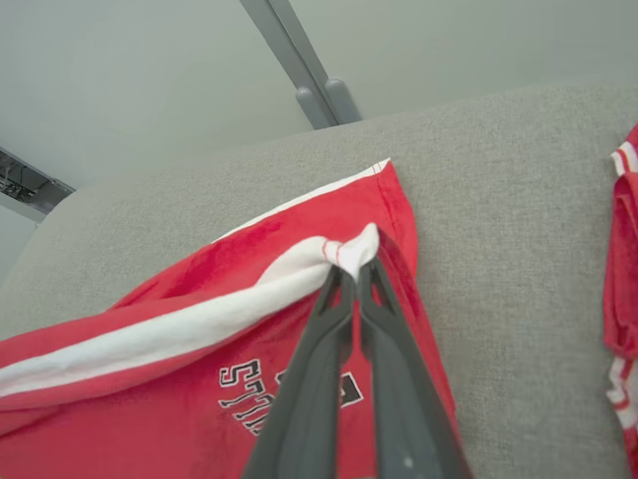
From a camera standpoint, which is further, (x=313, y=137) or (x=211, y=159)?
(x=211, y=159)

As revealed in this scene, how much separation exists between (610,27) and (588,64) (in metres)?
0.06

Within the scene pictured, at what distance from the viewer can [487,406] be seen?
0.560 feet

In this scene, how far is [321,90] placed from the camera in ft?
2.20

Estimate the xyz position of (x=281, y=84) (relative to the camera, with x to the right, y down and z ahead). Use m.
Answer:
(-0.075, -0.315, 0.678)

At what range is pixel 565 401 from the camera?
156 millimetres

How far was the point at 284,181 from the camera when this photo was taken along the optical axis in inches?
13.34

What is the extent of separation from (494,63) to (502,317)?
527 mm

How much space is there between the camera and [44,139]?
99.8cm

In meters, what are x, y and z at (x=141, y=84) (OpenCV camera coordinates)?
(-0.391, -0.344, 0.748)

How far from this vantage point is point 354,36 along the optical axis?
55.5 cm

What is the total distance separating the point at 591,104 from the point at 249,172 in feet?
1.06

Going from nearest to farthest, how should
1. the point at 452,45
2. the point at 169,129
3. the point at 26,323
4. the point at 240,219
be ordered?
the point at 240,219, the point at 26,323, the point at 452,45, the point at 169,129

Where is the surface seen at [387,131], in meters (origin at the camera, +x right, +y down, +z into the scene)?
(0.068, -0.107, 0.324)

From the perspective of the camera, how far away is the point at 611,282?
0.17 m

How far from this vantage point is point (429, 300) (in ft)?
0.69

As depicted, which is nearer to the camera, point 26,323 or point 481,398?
point 481,398

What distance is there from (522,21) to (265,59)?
0.44 meters

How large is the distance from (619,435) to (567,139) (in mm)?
192

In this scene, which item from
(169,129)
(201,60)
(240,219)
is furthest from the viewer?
(169,129)

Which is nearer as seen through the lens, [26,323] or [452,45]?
[26,323]

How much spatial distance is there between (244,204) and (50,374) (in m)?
0.20

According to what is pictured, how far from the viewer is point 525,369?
17.1 cm
